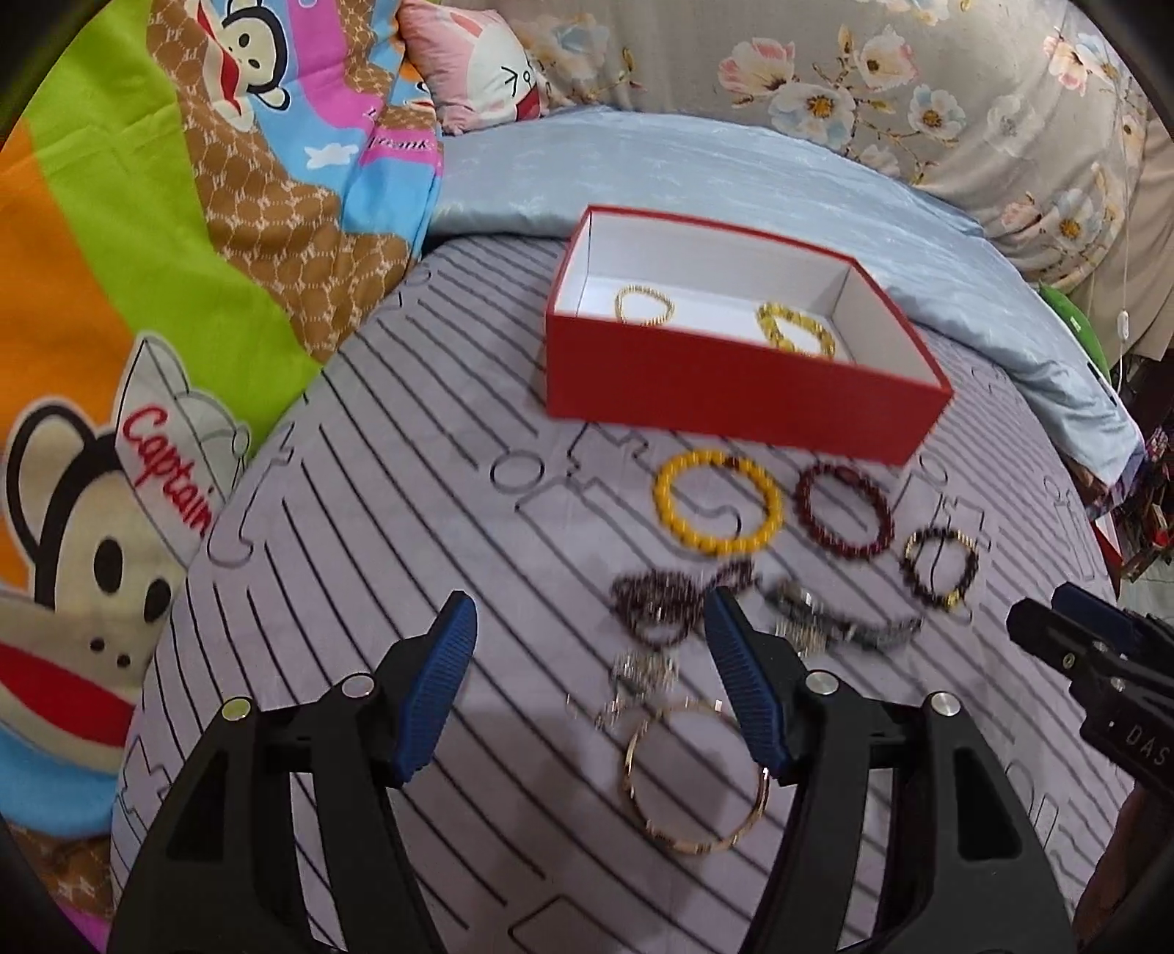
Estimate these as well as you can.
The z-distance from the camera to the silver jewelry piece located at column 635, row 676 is 16.2 centimetres.
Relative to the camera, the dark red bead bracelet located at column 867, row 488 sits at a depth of 22.3 centimetres.
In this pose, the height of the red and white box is 6.5 centimetres.
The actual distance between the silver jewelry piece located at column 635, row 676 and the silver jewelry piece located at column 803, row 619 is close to 7.9 centimetres.
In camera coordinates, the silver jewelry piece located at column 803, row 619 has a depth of 17.5 centimetres.
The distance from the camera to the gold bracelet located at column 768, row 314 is 32.8 centimetres.
